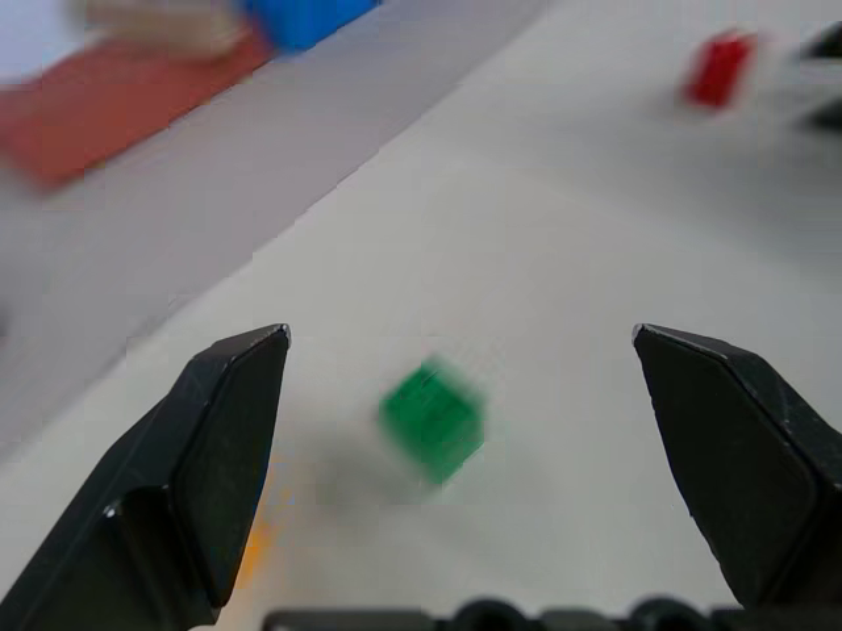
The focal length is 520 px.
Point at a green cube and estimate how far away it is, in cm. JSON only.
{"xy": [432, 420], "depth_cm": 20.2}
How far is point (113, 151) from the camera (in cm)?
37.8
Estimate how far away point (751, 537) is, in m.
0.07
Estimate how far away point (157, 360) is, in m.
0.28
